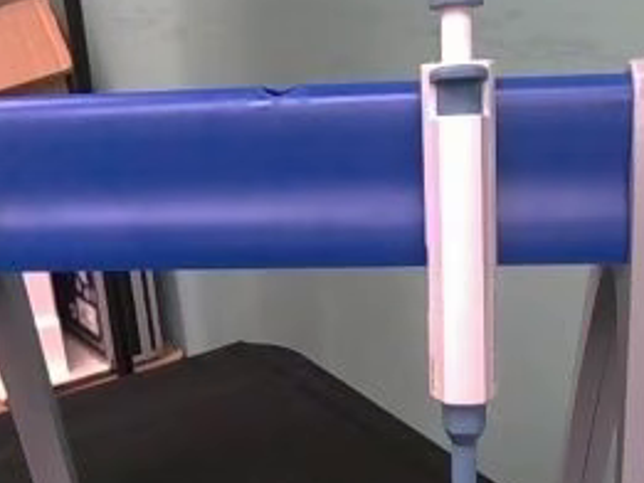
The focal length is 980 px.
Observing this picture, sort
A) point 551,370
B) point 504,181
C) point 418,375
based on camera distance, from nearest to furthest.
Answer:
point 504,181
point 551,370
point 418,375

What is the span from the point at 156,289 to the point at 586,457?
1.348 meters

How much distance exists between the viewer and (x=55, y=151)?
14.79 inches

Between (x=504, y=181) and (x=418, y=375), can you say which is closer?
(x=504, y=181)

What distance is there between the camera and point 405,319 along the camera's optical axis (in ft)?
3.690

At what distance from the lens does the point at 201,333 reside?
166.4cm

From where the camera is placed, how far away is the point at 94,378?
1627 millimetres

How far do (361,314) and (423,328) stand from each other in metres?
0.125

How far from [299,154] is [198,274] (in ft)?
4.093

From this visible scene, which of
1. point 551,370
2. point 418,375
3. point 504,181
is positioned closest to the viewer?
point 504,181

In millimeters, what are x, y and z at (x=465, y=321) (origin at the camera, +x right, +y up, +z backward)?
(49, -28, -344)

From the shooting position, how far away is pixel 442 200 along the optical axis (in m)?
0.343

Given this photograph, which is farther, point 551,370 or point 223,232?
point 551,370

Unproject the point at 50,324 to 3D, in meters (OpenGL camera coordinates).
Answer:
(-0.468, -0.142, -1.637)

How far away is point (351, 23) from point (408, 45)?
0.324ft

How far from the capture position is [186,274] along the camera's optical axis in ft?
5.380

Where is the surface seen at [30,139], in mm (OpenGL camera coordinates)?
(-114, 40, -376)

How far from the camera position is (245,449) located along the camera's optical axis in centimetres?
63.6

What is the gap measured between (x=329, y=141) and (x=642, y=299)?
128mm

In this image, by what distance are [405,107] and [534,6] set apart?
53.4 centimetres

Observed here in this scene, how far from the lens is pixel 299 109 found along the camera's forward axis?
371 millimetres

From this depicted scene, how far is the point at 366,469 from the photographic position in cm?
61.0

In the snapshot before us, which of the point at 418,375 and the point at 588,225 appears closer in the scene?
the point at 588,225
